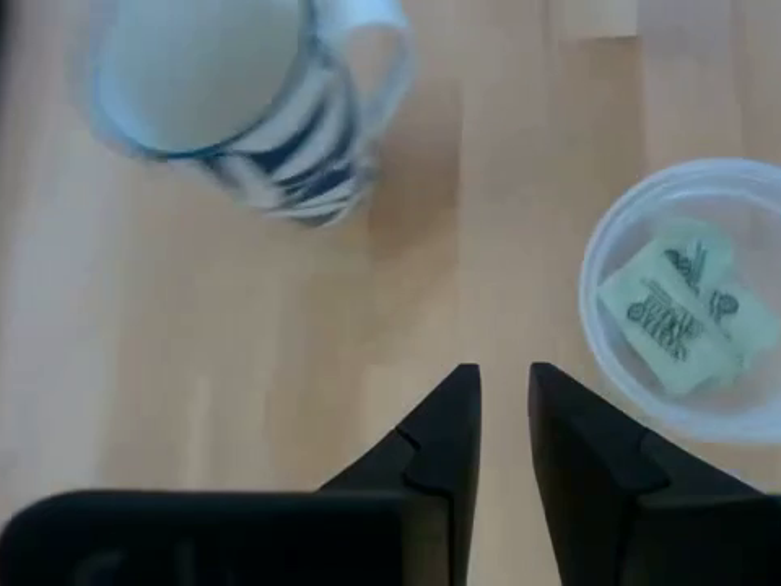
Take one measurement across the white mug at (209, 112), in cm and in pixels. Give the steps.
Actual size ≈ 11.9 cm
Endpoints: (90, 112), (394, 112)
Size in pixels = 394 - 90 = 304 px
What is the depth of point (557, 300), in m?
0.253
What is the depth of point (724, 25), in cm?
26.5
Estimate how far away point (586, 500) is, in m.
0.076
